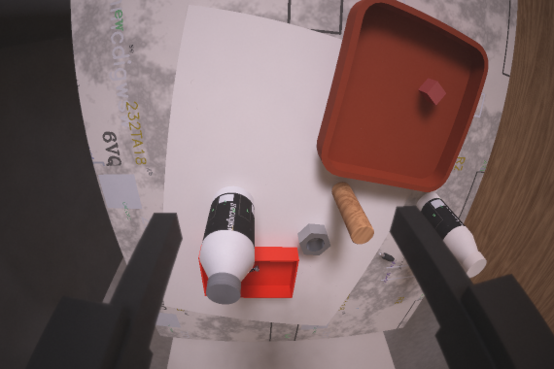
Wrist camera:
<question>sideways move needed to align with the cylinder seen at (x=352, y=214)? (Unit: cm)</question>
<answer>8.4 cm to the right to line up with the cylinder seen at (x=352, y=214).</answer>
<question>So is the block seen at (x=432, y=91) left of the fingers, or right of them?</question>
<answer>For the block seen at (x=432, y=91), it's right.</answer>
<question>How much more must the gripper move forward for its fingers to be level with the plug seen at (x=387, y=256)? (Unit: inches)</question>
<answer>Around 8.0 in forward.</answer>
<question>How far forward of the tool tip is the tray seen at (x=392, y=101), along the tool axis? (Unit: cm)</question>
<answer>Still 20.3 cm.</answer>
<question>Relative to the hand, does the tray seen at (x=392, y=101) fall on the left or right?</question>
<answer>My answer: right.</answer>
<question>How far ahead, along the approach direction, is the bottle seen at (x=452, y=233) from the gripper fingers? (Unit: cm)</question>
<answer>12.6 cm in the pointing direction.</answer>
